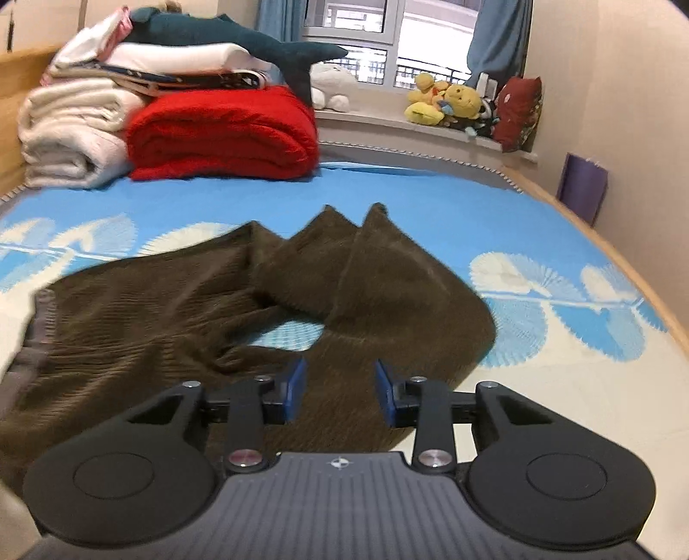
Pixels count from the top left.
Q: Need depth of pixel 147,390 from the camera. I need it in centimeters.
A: 26.7 cm
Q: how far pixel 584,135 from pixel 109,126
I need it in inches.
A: 73.8 in
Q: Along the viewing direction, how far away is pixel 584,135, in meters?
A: 1.034 m
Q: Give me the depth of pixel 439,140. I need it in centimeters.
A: 121.1 cm
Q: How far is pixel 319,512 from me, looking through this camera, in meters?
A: 0.044 m
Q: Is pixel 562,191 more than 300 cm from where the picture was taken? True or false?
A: false
